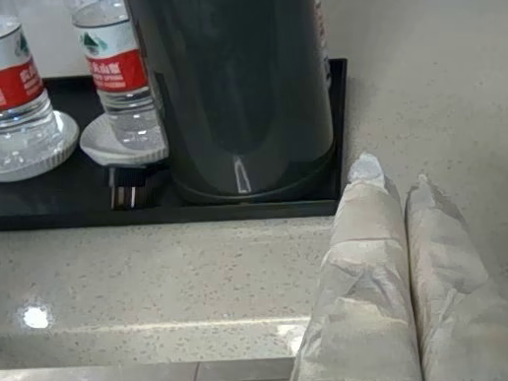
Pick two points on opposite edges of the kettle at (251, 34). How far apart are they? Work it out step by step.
True span: about 12.2 cm
Edges: (146, 61), (322, 17)
Apparent span = sqrt((322 - 146)^2 + (61 - 17)^2) = 181 px
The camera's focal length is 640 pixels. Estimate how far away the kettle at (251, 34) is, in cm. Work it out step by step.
Depth = focal length * true span / apparent span = 640 * 12.2 / 181 = 43.1 cm
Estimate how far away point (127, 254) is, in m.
0.471
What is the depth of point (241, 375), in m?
1.426
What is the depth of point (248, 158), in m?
0.464
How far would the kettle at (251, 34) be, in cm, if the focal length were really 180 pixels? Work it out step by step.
Depth = focal length * true span / apparent span = 180 * 12.2 / 181 = 12.1 cm
